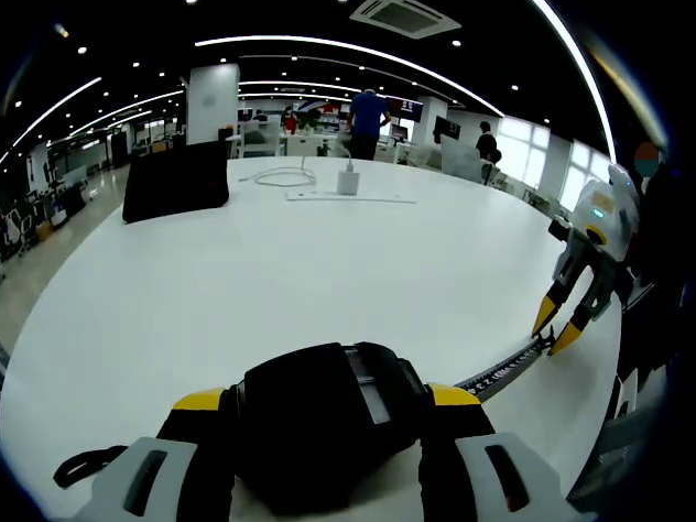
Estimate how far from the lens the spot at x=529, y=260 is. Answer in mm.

388 mm

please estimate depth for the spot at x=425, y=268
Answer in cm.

28.6 cm

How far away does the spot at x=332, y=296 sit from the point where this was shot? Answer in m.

0.217 m

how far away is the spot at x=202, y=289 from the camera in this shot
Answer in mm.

197 mm

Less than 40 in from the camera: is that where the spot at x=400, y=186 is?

yes

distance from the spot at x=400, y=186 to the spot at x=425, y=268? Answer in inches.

17.1 in

